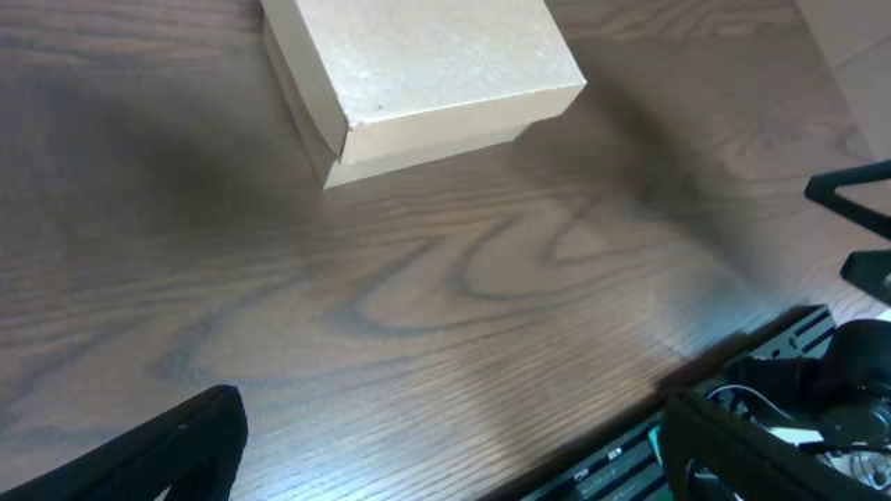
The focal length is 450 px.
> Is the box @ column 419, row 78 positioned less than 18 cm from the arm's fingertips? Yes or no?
no
